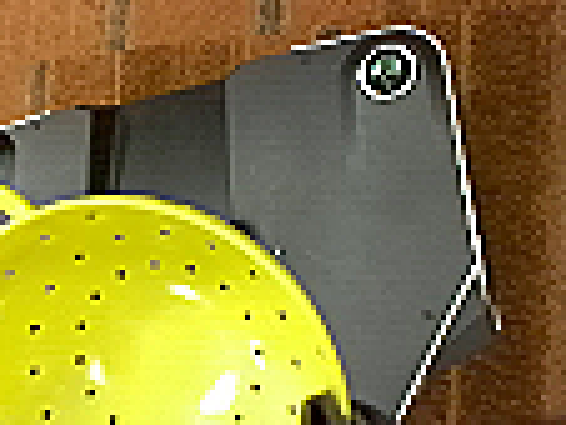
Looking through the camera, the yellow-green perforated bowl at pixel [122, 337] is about 14.9 centimeters away.
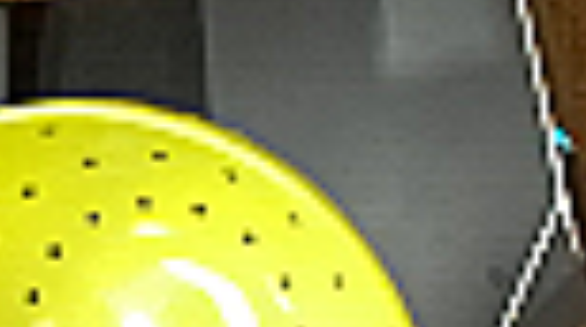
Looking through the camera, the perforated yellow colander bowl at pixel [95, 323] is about 16.1 centimeters away.
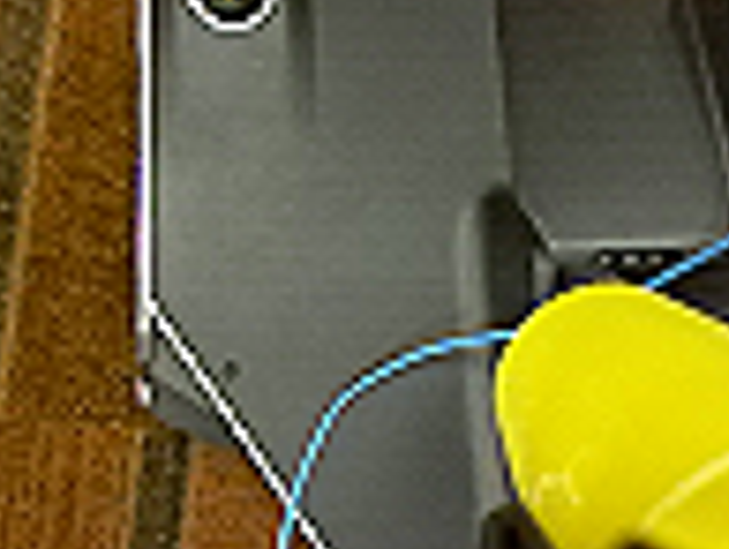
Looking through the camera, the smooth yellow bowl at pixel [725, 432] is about 12.5 centimeters away.
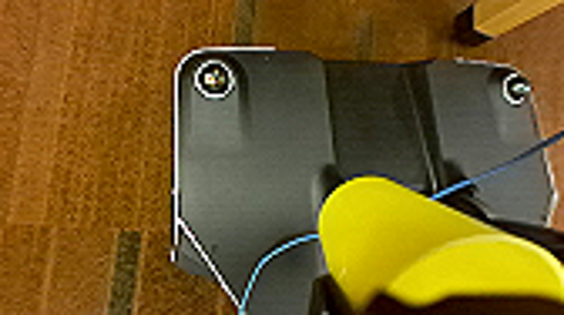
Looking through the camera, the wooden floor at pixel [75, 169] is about 64.3 centimeters away.
